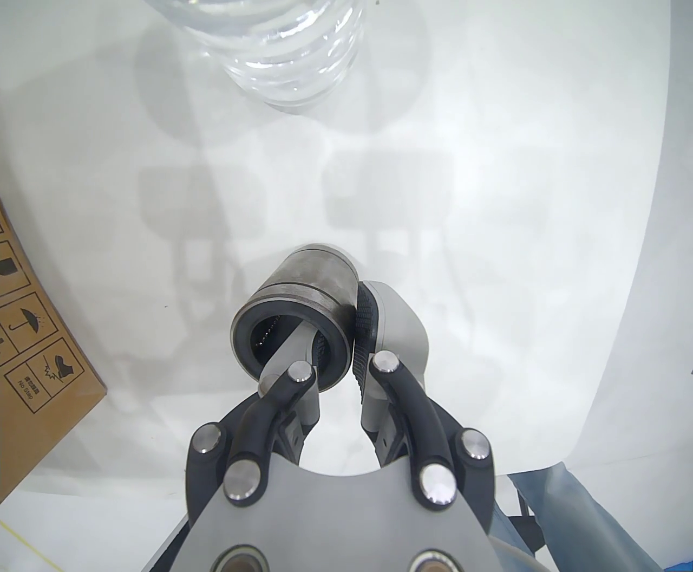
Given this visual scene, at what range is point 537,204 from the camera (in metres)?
0.153

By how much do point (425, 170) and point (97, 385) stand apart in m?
0.301

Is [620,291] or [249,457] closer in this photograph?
[249,457]

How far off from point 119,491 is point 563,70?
0.545 m

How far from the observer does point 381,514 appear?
63 mm

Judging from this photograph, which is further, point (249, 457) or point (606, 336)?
point (606, 336)

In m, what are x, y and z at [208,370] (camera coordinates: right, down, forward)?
(-0.105, 0.063, 0.214)

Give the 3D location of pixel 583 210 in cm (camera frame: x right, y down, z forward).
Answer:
(15.2, -5.2, 15.3)

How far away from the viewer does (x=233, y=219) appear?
0.162m

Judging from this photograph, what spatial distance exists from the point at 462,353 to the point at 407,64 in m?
0.188

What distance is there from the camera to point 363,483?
0.067 m

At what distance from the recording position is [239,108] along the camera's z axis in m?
0.136

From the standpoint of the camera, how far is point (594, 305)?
178mm

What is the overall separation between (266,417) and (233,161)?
0.139 metres

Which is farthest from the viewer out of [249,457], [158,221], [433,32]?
[158,221]

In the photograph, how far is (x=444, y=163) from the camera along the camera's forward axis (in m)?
0.145

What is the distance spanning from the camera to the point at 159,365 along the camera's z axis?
0.213 metres

